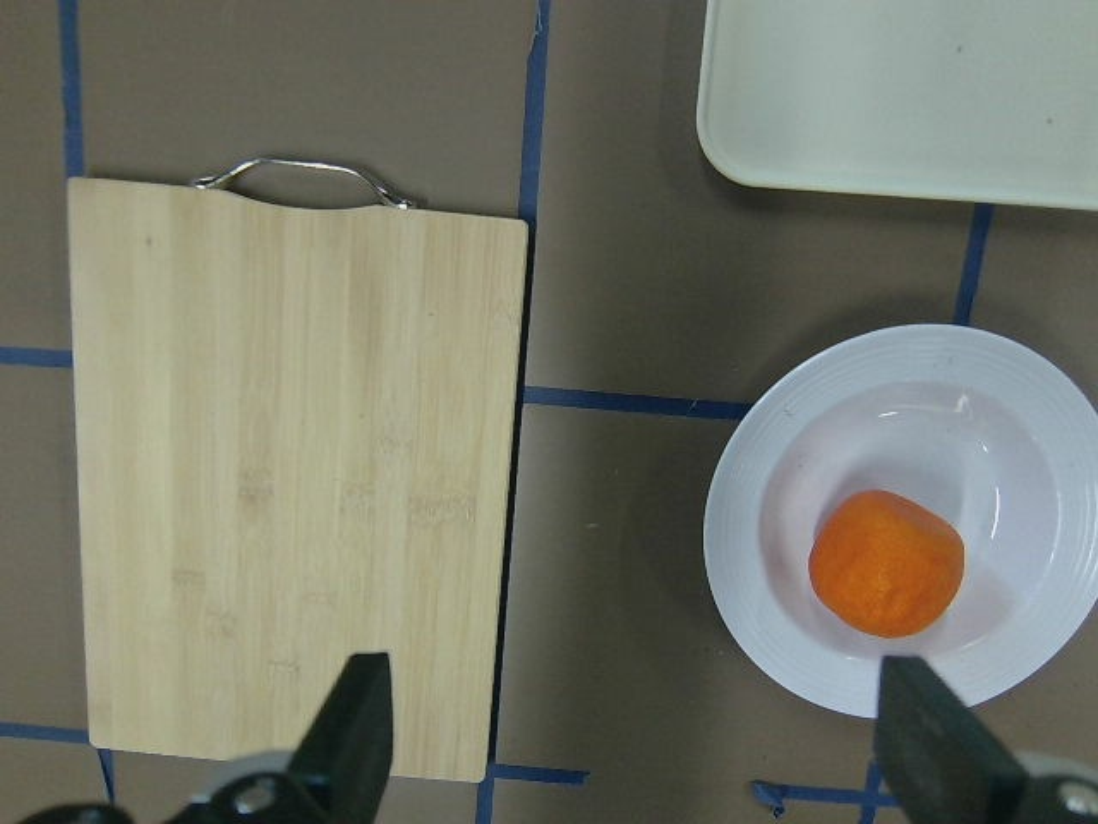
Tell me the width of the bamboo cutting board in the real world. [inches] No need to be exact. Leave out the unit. 10
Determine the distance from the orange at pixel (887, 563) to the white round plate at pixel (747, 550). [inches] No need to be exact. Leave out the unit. 3
